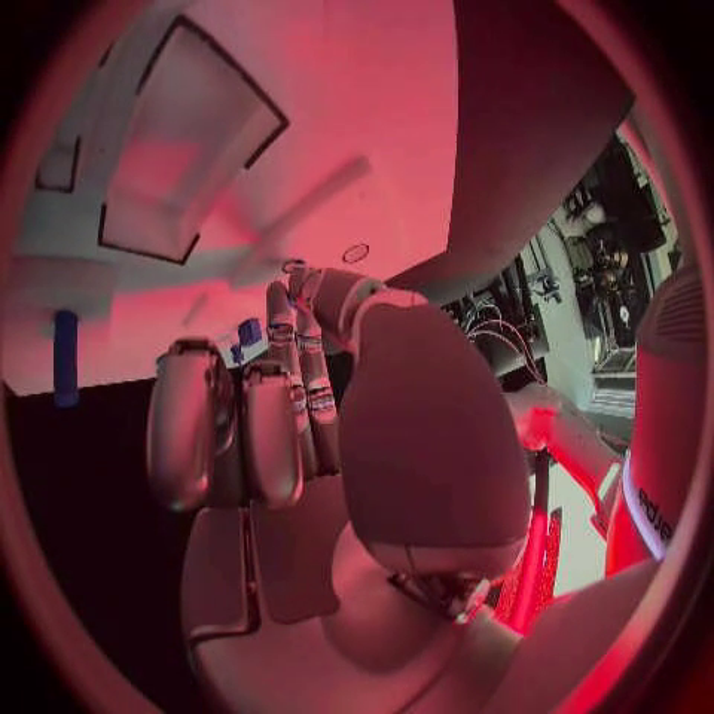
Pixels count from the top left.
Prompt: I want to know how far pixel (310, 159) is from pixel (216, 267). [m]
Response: roughly 0.077 m

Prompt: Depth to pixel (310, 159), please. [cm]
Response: I'd say 6.9 cm.

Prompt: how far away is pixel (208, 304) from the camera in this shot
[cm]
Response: Its depth is about 13.0 cm.

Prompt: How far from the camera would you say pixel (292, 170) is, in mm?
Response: About 71 mm.

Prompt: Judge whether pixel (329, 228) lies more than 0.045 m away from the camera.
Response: Yes

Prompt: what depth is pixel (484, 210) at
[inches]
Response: Pixel (484, 210) sits about 5.9 in away.

